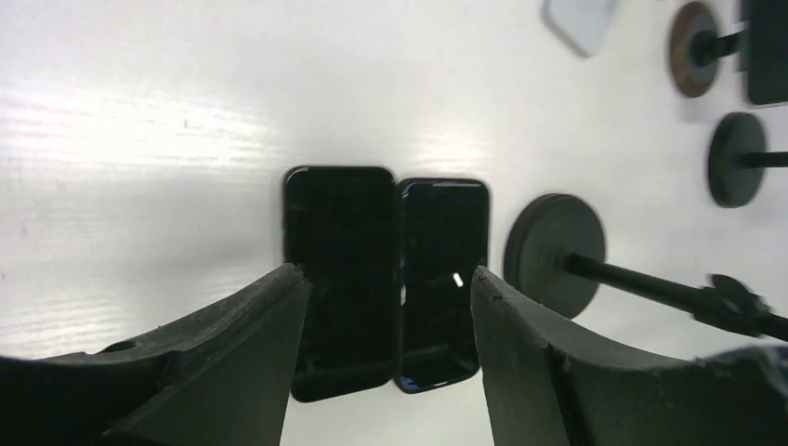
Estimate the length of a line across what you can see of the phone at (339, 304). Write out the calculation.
Real size ≈ 14.5 cm
Opposite edges: (338, 167), (341, 394)
Size in pixels = √((341 - 338)² + (394 - 167)²) = 227 px
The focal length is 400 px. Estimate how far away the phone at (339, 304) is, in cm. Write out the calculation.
Distance = focal length · real size / size in pixels = 400 · 14.5 / 227 = 25.6 cm
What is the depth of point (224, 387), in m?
0.08
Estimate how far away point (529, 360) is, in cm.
7.7
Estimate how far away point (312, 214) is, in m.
0.24
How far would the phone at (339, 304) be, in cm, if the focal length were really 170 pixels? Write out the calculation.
Distance = focal length · real size / size in pixels = 170 · 14.5 / 227 = 10.9 cm
